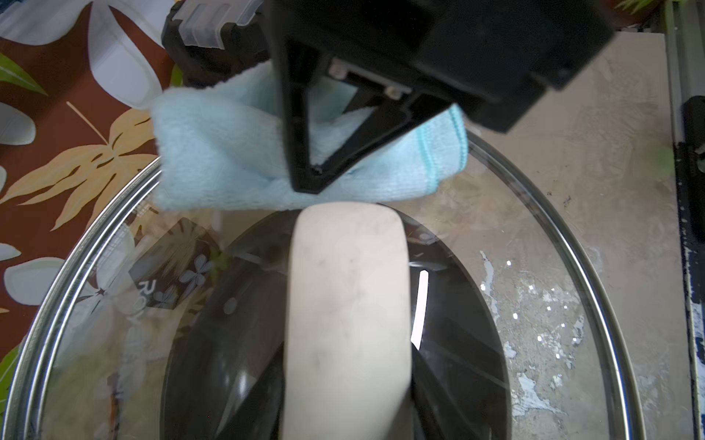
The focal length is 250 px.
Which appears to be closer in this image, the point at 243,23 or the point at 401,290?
the point at 401,290

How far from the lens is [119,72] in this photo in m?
0.372

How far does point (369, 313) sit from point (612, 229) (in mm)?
387

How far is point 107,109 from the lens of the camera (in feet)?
1.215

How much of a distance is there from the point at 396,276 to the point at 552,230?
0.451 feet

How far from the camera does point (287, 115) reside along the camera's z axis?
0.274ft

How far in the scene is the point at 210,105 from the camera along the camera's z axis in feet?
0.332

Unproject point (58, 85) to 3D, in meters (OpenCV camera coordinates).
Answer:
(-0.380, -0.159, 0.320)

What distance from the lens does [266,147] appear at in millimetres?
104

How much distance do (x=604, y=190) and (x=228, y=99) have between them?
43.7cm

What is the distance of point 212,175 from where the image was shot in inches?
4.17

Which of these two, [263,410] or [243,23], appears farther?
[243,23]

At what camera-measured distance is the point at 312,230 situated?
0.081 meters

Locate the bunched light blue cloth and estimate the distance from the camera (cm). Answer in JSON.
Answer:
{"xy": [229, 163], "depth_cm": 10.9}

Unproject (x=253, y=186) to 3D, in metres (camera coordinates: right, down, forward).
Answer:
(-0.045, -0.013, 0.114)

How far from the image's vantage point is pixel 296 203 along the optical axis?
128mm

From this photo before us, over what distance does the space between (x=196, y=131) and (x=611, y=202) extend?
44.7 centimetres
